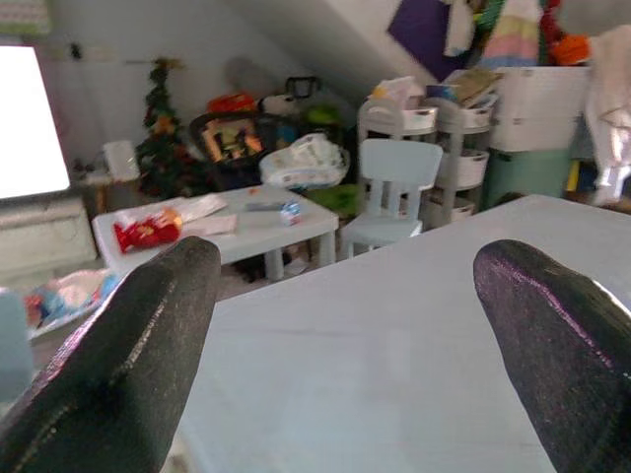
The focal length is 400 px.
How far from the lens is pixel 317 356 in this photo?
13.24 inches

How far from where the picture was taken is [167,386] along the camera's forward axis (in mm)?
69

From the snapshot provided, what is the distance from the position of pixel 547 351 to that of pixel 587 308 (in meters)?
0.012

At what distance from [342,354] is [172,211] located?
0.997 metres

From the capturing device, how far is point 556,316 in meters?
0.070

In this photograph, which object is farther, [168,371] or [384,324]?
[384,324]

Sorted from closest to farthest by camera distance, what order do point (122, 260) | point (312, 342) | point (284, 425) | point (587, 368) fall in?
point (587, 368), point (284, 425), point (312, 342), point (122, 260)

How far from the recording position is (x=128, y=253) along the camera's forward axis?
1.146m

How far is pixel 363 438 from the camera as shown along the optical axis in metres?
0.261

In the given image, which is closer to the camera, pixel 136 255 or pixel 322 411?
pixel 322 411

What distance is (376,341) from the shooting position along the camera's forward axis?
35.6cm

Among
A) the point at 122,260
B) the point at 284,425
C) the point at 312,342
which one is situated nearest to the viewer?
the point at 284,425

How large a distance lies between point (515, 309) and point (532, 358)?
1.0 centimetres

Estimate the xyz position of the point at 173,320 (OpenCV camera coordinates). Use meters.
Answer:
(-0.026, 0.016, 0.071)

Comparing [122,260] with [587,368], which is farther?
[122,260]

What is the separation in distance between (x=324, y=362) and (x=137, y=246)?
0.983 metres

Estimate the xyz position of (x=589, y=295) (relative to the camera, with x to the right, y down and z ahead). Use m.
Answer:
(0.048, 0.012, 0.070)

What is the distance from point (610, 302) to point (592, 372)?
0.014 metres

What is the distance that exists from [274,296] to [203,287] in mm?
341

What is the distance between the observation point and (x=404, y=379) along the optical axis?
312 mm

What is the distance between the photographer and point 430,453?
9.85 inches

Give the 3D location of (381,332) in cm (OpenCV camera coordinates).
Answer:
(5.9, 9.6, 36.8)

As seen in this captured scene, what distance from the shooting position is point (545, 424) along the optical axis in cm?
7.6
